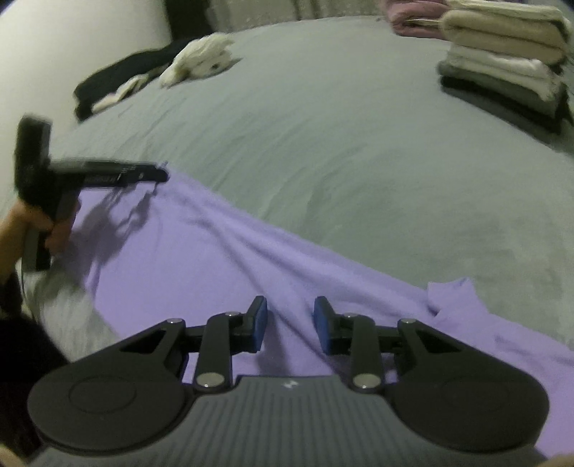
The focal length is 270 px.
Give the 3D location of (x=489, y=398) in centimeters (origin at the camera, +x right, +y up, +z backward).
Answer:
(4.7, -3.7, -4.1)

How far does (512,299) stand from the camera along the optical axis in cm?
13.2

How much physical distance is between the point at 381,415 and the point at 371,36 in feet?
2.94

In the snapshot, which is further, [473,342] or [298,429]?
[473,342]

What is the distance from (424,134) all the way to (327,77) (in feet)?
0.80

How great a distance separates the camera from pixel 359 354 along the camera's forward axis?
68mm

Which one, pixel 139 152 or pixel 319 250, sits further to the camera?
pixel 139 152

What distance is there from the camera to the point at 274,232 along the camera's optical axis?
20.3 centimetres

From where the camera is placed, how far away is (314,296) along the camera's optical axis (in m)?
0.17

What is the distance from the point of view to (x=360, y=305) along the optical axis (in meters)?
0.15

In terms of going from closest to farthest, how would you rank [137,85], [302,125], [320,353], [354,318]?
1. [354,318]
2. [320,353]
3. [302,125]
4. [137,85]

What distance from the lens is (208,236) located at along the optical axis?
0.717ft

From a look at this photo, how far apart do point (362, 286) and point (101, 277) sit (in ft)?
0.80

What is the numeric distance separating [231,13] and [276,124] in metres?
2.53

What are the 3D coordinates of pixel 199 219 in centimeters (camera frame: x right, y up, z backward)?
(-8.1, 1.7, -23.4)

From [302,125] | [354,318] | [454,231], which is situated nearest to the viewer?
[354,318]

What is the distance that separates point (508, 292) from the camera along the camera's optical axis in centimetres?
13.6

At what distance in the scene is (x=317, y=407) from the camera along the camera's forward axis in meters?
0.05

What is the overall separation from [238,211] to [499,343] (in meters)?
0.21

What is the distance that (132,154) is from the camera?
38.4 cm

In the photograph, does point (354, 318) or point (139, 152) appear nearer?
point (354, 318)

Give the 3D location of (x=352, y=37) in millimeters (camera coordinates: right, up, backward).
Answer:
(193, 606, -626)

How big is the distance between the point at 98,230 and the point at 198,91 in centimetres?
41.2
